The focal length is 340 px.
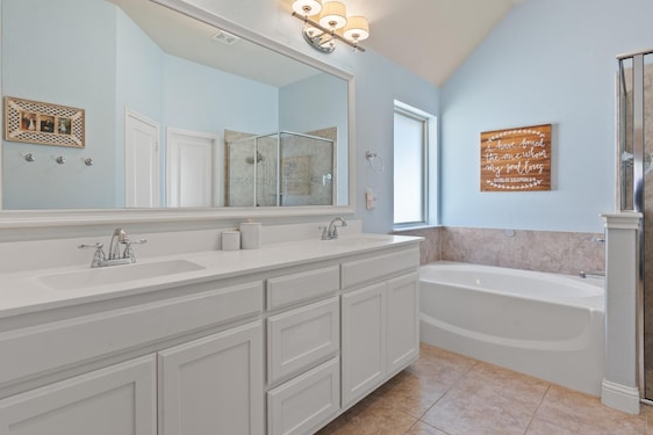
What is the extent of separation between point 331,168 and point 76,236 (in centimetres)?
150

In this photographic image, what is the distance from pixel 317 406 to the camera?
4.89 ft

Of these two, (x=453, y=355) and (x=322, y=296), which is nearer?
(x=322, y=296)

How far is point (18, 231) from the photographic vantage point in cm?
117

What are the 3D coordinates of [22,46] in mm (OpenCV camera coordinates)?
(-1048, -590, 1164)

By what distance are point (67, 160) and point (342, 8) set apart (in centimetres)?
167

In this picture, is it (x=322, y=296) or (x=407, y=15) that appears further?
(x=407, y=15)

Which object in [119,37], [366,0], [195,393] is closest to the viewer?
[195,393]

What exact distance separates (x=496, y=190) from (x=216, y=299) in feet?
9.20

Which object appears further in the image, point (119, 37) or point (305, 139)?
point (305, 139)

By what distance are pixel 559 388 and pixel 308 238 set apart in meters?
1.72

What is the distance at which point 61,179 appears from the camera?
4.09 feet

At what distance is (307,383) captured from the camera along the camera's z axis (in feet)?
4.70

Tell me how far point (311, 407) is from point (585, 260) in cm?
244

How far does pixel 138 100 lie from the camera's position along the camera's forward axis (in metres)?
1.45

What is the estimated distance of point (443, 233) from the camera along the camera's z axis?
3.47 metres

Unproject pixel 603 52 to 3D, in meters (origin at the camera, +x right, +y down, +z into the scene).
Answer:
(2.10, -1.25, 2.56)

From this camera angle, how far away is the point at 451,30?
9.39 feet

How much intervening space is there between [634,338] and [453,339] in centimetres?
102

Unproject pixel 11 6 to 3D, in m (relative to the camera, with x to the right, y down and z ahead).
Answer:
(-1.07, -0.72, 1.14)

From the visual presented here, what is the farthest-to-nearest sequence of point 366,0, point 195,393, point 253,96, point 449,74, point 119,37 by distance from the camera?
point 449,74 > point 366,0 > point 253,96 > point 119,37 > point 195,393

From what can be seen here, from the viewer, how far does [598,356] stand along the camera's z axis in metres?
1.92

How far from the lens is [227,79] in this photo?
1.76 metres
